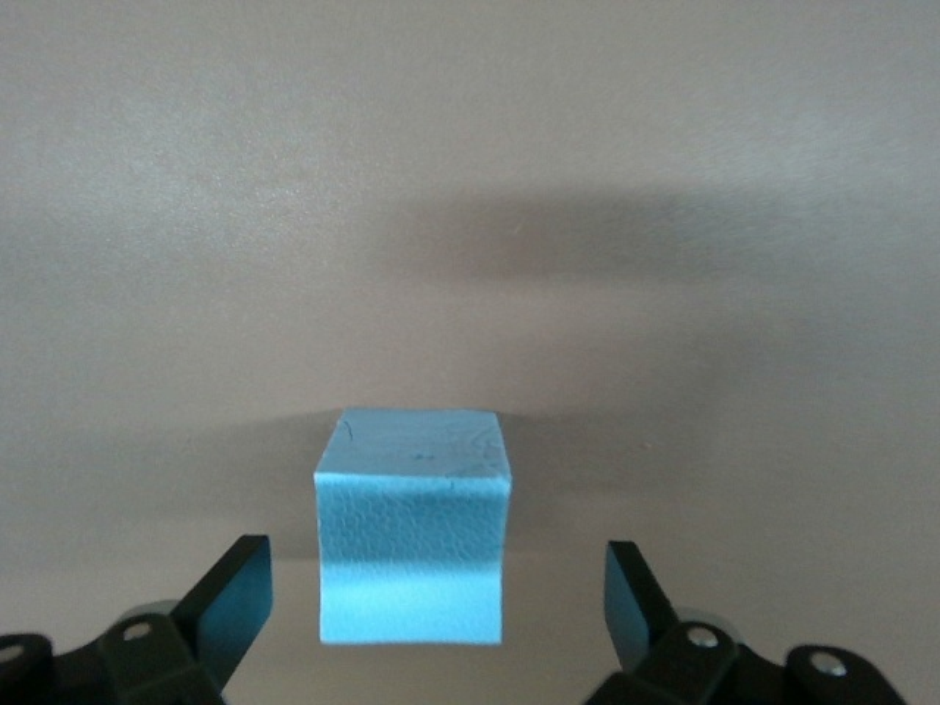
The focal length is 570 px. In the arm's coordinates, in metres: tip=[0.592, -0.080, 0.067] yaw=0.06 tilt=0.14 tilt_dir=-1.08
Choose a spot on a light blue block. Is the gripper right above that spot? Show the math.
Light blue block: at (413, 545)
Spot straight below the gripper: (438, 558)
Error right in the image ~ -0.008 m
Error up in the image ~ 0.004 m
Image right, in the arm's axes = (cos(yaw), sin(yaw)) = (cos(0.06), sin(0.06)) = (0.998, 0.060)
Image up, in the arm's axes = (-sin(yaw), cos(yaw)) = (-0.060, 0.998)
Move = error right * image right + error up * image up = -0.008 * (0.998, 0.060) + 0.004 * (-0.060, 0.998) = (-0.008, 0.004) m
New position = tip + move = (0.592, -0.080) + (-0.008, 0.004) = (0.584, -0.076) m
Distance to move = sqrt((-0.008)**2 + 0.004**2) = 0.009 m
Lined up (within 0.02 m)? 0.009 < 0.02, so yes
